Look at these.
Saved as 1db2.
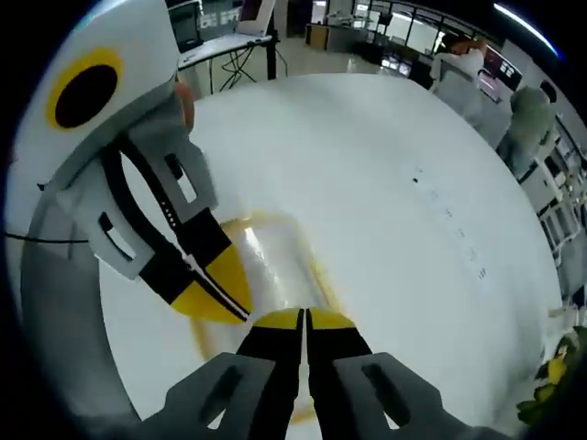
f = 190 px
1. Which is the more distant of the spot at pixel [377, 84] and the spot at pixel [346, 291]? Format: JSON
{"value": "spot at pixel [377, 84]"}
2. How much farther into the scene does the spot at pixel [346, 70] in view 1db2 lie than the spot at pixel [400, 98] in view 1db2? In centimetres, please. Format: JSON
{"value_cm": 208.3}
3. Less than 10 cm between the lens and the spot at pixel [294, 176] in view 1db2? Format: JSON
{"value": false}
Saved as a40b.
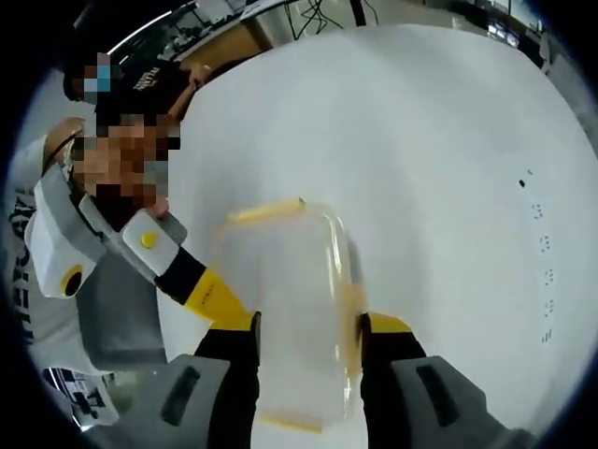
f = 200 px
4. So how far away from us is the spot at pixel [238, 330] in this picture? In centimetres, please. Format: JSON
{"value_cm": 8.6}
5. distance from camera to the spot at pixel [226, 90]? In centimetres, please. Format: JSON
{"value_cm": 35.7}
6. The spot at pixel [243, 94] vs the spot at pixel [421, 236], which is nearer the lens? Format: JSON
{"value": "spot at pixel [421, 236]"}
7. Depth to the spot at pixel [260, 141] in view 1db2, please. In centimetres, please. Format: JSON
{"value_cm": 32.8}
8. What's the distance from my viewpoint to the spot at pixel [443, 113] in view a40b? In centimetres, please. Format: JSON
{"value_cm": 18.7}
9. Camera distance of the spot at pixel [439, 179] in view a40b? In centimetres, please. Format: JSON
{"value_cm": 17.5}
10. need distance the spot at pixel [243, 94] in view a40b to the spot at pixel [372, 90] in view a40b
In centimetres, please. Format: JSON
{"value_cm": 25.4}
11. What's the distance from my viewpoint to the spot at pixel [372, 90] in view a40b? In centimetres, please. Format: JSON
{"value_cm": 22.9}
